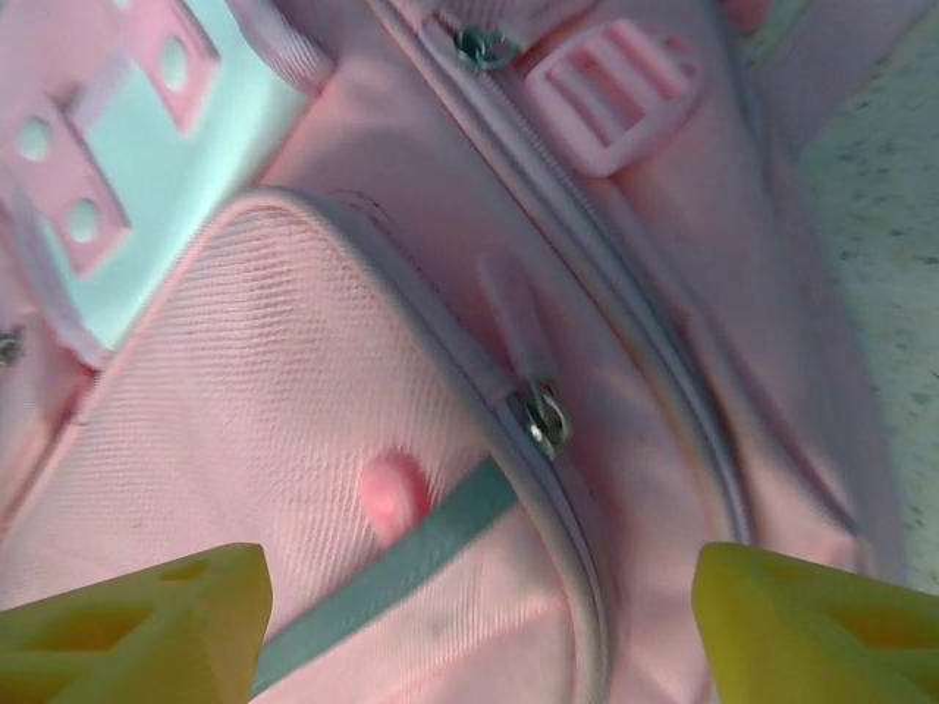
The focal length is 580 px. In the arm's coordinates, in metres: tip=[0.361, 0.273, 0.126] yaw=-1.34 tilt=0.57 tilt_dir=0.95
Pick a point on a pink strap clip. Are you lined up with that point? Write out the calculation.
Pink strap clip: pixel (618, 88)
Spot straight below the gripper: (518, 533)
Offset right in the picture ≈ 0.013 m
Offset up in the picture ≈ 0.096 m
Picture right, in the arm's axes = (cos(yaw), sin(yaw)) = (cos(-1.34), sin(-1.34)) = (0.229, -0.973)
Picture up, in the arm's axes = (-sin(yaw), cos(yaw)) = (0.973, 0.229)
Move = offset right × picture right + offset up × picture up = 0.013 × (0.229, -0.973) + 0.096 × (0.973, 0.229) = (0.096, 0.009) m
Target = tip + move = (0.361, 0.273) + (0.096, 0.009) = (0.457, 0.282) m
Distance to move = √(0.096² + 0.009²) = 0.096 m
Lined up (within 0.02 m)? 0.096 ≥ 0.02, so no
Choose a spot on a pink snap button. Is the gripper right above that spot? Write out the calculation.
Pink snap button: pixel (392, 490)
Spot straight below the gripper: (518, 533)
Offset right in the picture ≈ -0.027 m
Offset up in the picture ≈ 0.006 m
Picture right, in the arm's axes = (cos(yaw), sin(yaw)) = (cos(-1.34), sin(-1.34)) = (0.229, -0.973)
Picture up, in the arm's axes = (-sin(yaw), cos(yaw)) = (0.973, 0.229)
Move = offset right × picture right + offset up × picture up = -0.027 × (0.229, -0.973) + 0.006 × (0.973, 0.229) = (0.000, 0.028) m
Target = tip + move = (0.361, 0.273) + (0.000, 0.028) = (0.361, 0.301) m
Distance to move = √(0.000² + 0.028²) = 0.028 m
Lined up (within 0.02 m)? 0.028 ≥ 0.02, so no
